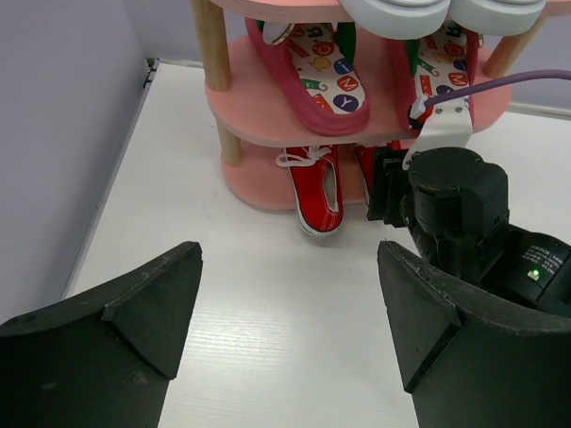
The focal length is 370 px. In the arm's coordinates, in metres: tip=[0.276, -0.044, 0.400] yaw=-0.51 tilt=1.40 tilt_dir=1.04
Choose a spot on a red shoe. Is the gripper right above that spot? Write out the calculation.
Red shoe: pixel (312, 165)
Where the gripper would land: (274, 361)
Error right in the image ≈ 0.046 m
Error up in the image ≈ 0.256 m
Image right, in the arm's axes = (cos(yaw), sin(yaw)) = (cos(-0.51), sin(-0.51)) = (0.873, -0.488)
Image up, in the arm's axes = (-sin(yaw), cos(yaw)) = (0.488, 0.873)
Move = error right · image right + error up · image up = 0.046 · (0.873, -0.488) + 0.256 · (0.488, 0.873) = (0.165, 0.201) m
Goal = tip + move = (0.276, -0.044) + (0.165, 0.201) = (0.441, 0.157) m
Length of the move = √(0.165² + 0.201²) = 0.260 m
Lined up (within 0.02 m)? 0.260 ≥ 0.02, so no
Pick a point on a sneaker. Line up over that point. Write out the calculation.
Sneaker: pixel (499, 5)
Where the gripper would land: (274, 361)
Error right in the image ≈ 0.137 m
Error up in the image ≈ 0.176 m
Image right, in the arm's axes = (cos(yaw), sin(yaw)) = (cos(-0.51), sin(-0.51)) = (0.873, -0.488)
Image up, in the arm's axes = (-sin(yaw), cos(yaw)) = (0.488, 0.873)
Move = error right · image right + error up · image up = 0.137 · (0.873, -0.488) + 0.176 · (0.488, 0.873) = (0.205, 0.087) m
Goal = tip + move = (0.276, -0.044) + (0.205, 0.087) = (0.481, 0.043) m
Length of the move = √(0.205² + 0.087²) = 0.223 m
Lined up before the move (within 0.02 m)? 0.223 ≥ 0.02, so no
